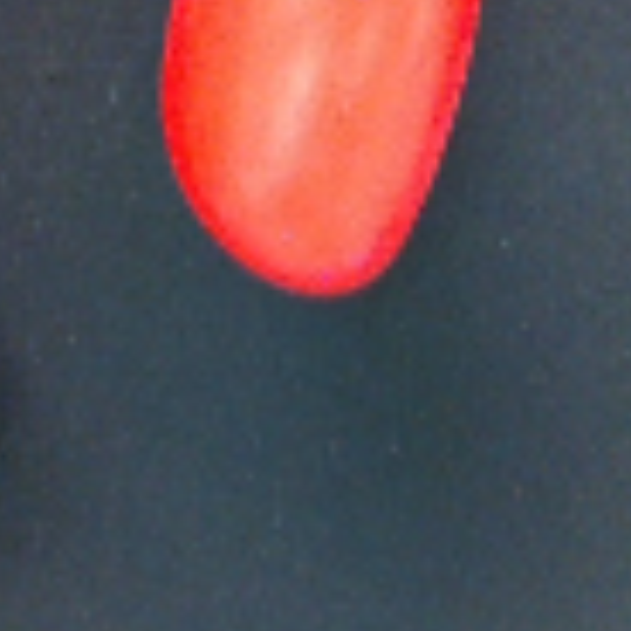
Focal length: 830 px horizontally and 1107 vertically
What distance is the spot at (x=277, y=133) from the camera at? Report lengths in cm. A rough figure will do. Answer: Approximately 12 centimetres.
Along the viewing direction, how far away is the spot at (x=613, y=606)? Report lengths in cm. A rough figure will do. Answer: The spot at (x=613, y=606) sits about 21 centimetres away.
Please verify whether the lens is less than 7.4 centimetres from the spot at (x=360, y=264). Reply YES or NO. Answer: NO
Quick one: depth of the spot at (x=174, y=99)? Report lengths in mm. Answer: Maybe 130 millimetres.
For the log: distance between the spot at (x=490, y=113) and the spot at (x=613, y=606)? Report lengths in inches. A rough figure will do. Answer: My estimate is 4 inches.
